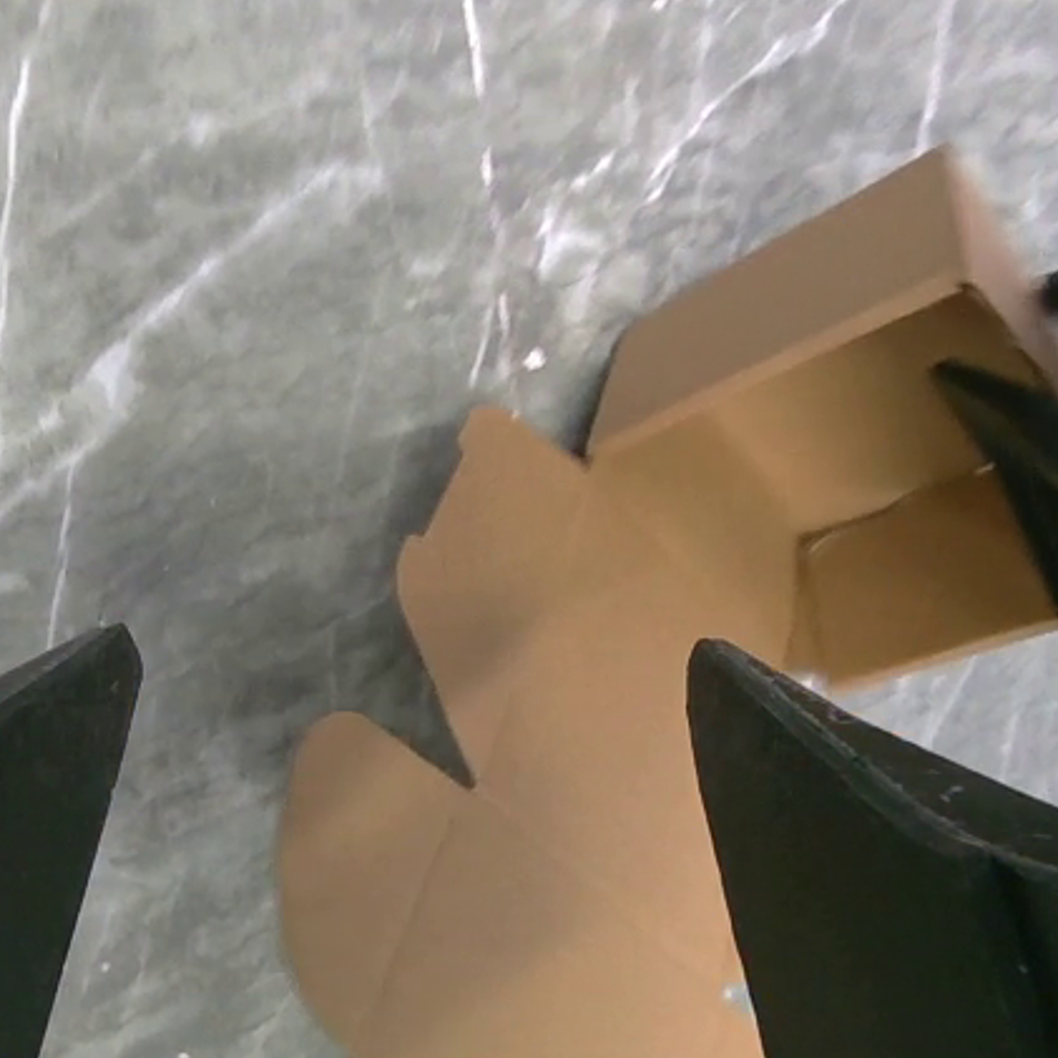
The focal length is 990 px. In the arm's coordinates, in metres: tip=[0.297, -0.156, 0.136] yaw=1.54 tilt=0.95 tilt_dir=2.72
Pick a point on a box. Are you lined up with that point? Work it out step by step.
Box: pixel (805, 423)
Spot straight below the gripper: (209, 589)
Offset right in the image ≈ 0.180 m
Offset up in the image ≈ 0.050 m
Image right, in the arm's axes = (cos(yaw), sin(yaw)) = (cos(1.54), sin(1.54)) = (0.031, 1.000)
Image up, in the arm's axes = (-sin(yaw), cos(yaw)) = (-1.000, 0.031)
Move = offset right × image right + offset up × image up = 0.180 × (0.031, 1.000) + 0.050 × (-1.000, 0.031) = (-0.044, 0.182) m
New position = tip + move = (0.297, -0.156) + (-0.044, 0.182) = (0.253, 0.026) m
Distance to move = √((-0.044)² + 0.182²) = 0.187 m
Lined up (within 0.02 m)? 0.187 ≥ 0.02, so no
